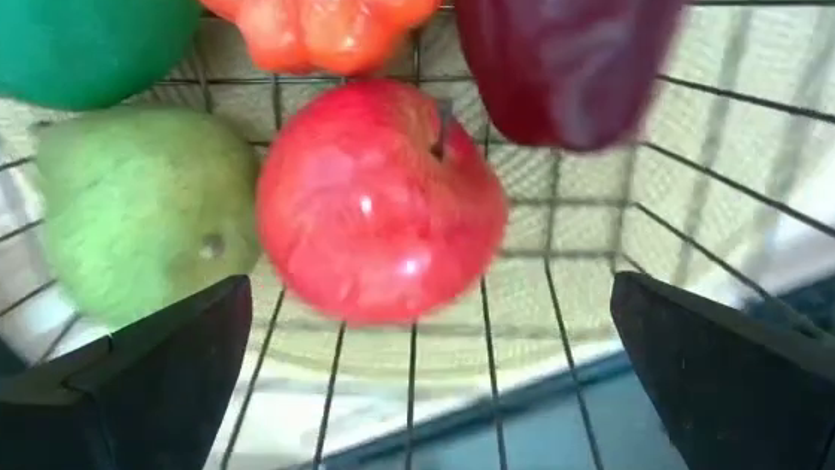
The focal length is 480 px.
Q: If the dark green fruit located at (55, 14) and the red apple located at (382, 200) exchange spots in this image, where does the dark green fruit located at (55, 14) sit relative to the red apple located at (382, 200), right or left?
A: Right
Q: Suppose the green pear located at (145, 215) gets bumped leftward in the photo. Does that move it toward the centre?
A: No
Q: When the gripper slides sideways to push the green pear located at (145, 215), which side of the gripper leads, left or right, from the camera's view?
A: Left
Q: If you were moving the dark green fruit located at (55, 14) instead, would you move it left or right, as the camera sees it, to put it dead centre?
A: Right
